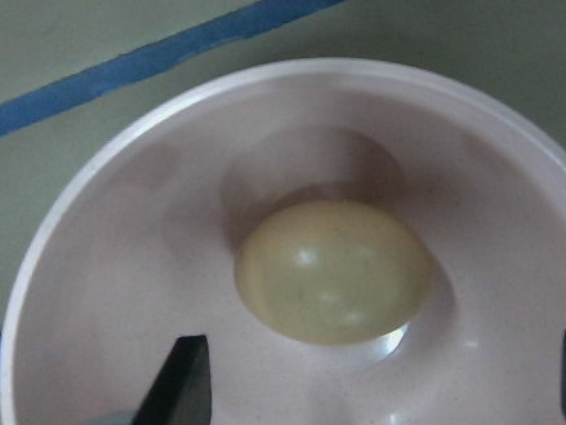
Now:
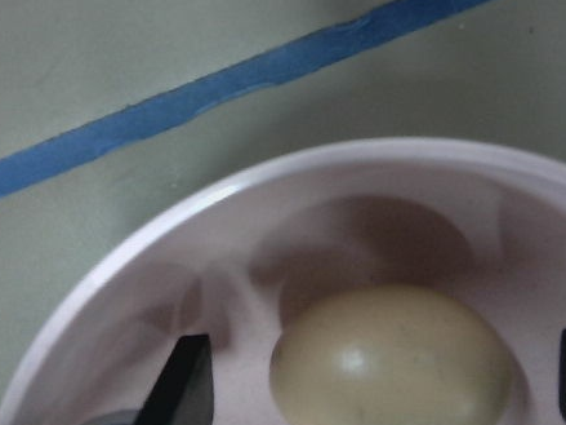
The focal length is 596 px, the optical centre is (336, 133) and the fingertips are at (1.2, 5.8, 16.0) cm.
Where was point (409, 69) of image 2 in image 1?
[357, 25]
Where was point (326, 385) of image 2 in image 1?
[276, 274]
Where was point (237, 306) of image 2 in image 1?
[210, 220]
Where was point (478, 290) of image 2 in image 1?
[412, 209]
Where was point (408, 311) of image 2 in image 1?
[344, 217]
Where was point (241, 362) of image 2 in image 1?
[213, 266]
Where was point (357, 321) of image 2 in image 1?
[302, 223]
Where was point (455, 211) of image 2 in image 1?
[390, 138]
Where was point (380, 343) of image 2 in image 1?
[320, 241]
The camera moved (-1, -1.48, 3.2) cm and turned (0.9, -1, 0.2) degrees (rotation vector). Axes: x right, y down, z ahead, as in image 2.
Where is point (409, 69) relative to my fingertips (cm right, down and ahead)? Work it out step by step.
Same point in image 1: (357, 25)
Lens distortion: small
Without the rotation = (357, 25) rotated by (-0.9, 1, -0.2) degrees = (367, 34)
Disparity in x = 367 - 409 = -42 px
Pixels from centre = 367 - 336 = 31 px
Depth = (focal length · move right - pixels from centre · move ahead) / disparity = (596 · (-1) - 31 · 3.2) / (-42) = (-596 - 99.2) / (-42) = -695.2 / (-42) = 16.6 cm
Right of the camera = (x - centre x) · depth / focal length = (409 - 336) · 16.6 / 596 = 2.0 cm
Down from the camera = (y - centre y) · depth / focal length = (69 - 133) · 16.6 / 596 = -1.8 cm
From the fingertips = (right, down, depth) - fingertips = (2.0, -1.8, 16.6) - (1.2, 5.8, 16.0) = (0.8, -7.6, 0.6) cm
Would the fingertips close on that exact spot? no
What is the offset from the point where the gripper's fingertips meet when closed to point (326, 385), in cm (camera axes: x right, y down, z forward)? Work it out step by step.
Same point in image 1: (276, 274)
Lens distortion: small
Without the rotation = (276, 274) rotated by (-0.9, 1, -0.2) degrees = (287, 284)
Disparity in y = 284 - 385 = -101 px
Pixels from centre = 284 - 133 = 151 px
Depth = (focal length · move down - pixels from centre · move ahead) / disparity = (596 · (-1.48) - 151 · 3.2) / (-101) = (-882.08 - 483.2) / (-101) = -1365.28 / (-101) = 13.5 cm
Right of the camera = (x - centre x) · depth / focal length = (326 - 336) · 13.5 / 596 = -0.2 cm
Down from the camera = (y - centre y) · depth / focal length = (385 - 133) · 13.5 / 596 = 5.7 cm
From the fingertips = (right, down, depth) - fingertips = (-0.2, 5.7, 13.5) - (1.2, 5.8, 16.0) = (-1.4, -0.1, -2.5) cm
Would the fingertips close on that exact spot? maybe
